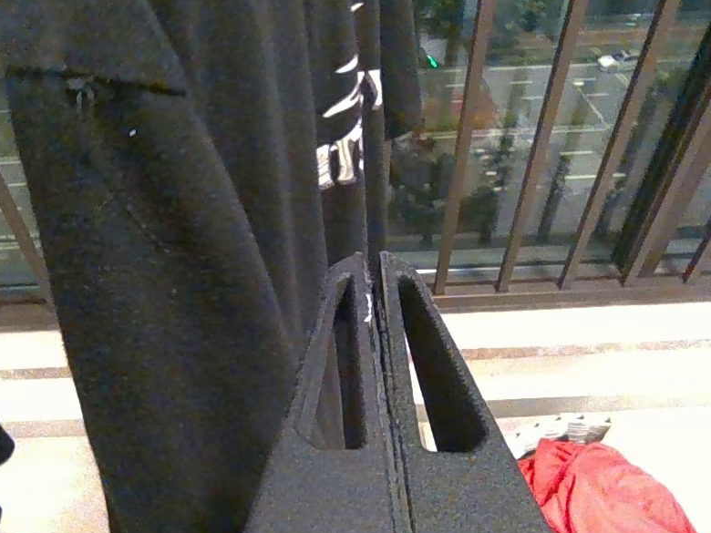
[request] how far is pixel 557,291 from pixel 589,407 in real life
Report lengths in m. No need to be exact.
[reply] 0.4
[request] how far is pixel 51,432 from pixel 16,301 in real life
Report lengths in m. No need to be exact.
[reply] 0.3
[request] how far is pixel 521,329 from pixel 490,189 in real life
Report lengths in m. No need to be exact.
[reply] 0.3
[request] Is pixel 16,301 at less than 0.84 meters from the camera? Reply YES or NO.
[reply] NO
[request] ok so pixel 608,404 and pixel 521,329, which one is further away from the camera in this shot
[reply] pixel 608,404
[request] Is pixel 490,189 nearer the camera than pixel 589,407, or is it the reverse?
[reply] pixel 490,189
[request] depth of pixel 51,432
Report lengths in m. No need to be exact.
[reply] 1.3
